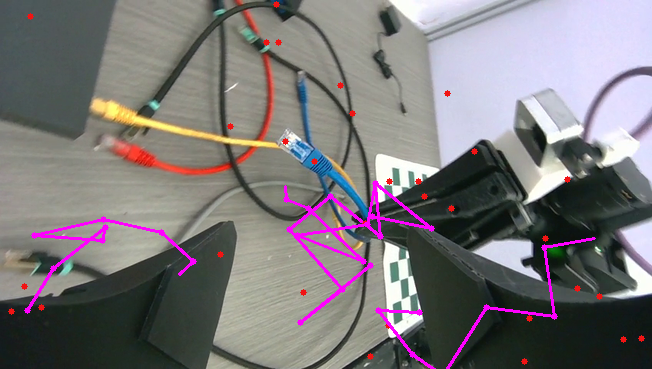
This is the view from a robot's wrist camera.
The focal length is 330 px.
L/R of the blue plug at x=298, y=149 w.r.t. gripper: left
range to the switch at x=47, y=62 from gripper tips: 231 mm
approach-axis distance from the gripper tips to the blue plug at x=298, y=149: 66 mm
